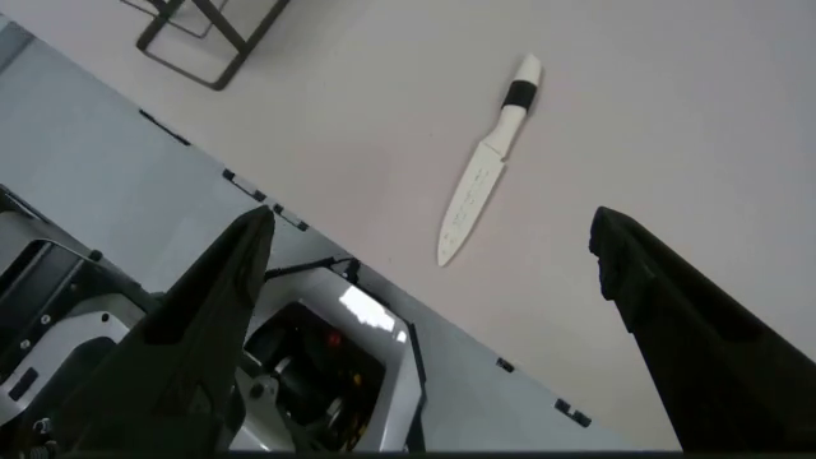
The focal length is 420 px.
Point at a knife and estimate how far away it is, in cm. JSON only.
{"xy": [480, 177], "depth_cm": 32.8}
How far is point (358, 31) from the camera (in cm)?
37.0
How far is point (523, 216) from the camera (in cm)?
32.1
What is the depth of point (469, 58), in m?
0.350
